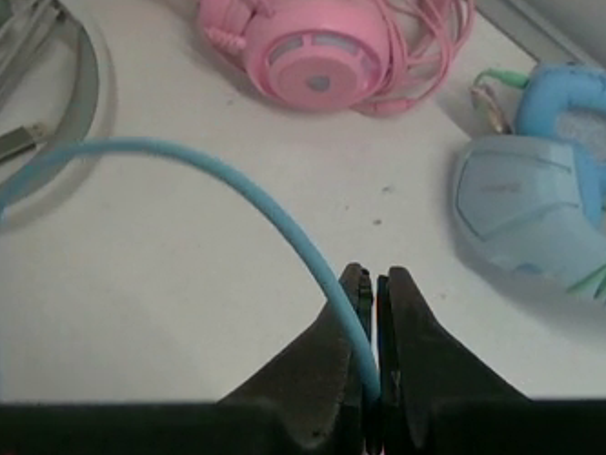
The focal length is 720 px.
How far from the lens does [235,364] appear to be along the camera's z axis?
473mm

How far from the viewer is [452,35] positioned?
526mm

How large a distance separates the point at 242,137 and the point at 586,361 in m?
0.295

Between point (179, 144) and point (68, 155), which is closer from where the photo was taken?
point (68, 155)

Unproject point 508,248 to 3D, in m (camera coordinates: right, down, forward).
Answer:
(0.133, 0.014, 0.454)

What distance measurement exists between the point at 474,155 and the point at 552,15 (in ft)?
0.713

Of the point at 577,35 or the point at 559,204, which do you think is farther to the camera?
the point at 577,35

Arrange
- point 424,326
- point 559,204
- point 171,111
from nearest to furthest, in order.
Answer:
point 424,326 < point 559,204 < point 171,111

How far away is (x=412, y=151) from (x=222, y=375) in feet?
0.694

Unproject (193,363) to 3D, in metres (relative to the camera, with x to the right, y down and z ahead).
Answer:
(-0.068, 0.085, 0.471)

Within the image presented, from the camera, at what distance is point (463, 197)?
0.491 metres

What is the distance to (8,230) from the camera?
0.482m

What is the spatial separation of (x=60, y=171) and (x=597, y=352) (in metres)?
0.384

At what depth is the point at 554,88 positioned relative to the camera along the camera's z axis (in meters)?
0.474

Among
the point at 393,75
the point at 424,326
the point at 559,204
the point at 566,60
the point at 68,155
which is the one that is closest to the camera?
the point at 424,326

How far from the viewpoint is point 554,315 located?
0.509 metres

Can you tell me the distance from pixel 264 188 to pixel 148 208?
0.262 ft

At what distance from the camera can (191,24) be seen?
54.7cm

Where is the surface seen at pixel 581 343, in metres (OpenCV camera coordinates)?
(0.201, 0.084, 0.505)

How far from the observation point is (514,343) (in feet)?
1.641

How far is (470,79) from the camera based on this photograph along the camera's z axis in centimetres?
56.4

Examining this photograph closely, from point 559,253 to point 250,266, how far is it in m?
0.204
